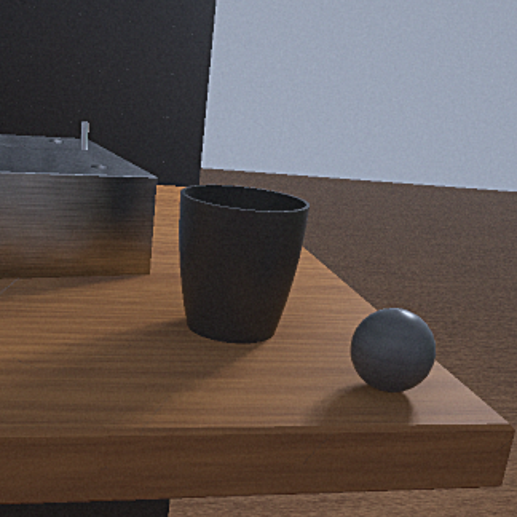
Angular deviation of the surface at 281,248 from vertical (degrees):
4
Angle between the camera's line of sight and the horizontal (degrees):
15
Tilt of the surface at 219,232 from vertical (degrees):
3
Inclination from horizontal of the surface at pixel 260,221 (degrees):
90
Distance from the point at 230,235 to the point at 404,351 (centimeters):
9
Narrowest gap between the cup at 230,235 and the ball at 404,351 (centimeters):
4
